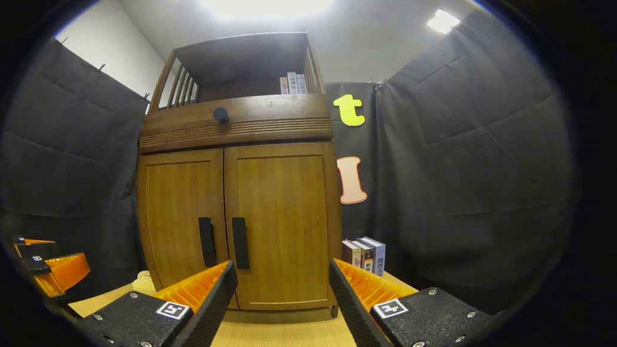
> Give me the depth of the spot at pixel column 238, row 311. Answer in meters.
0.412 m
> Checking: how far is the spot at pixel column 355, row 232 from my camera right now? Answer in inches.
46.8 in
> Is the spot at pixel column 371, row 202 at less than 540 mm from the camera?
Nope
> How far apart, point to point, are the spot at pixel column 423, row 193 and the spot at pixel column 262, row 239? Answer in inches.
27.4 in
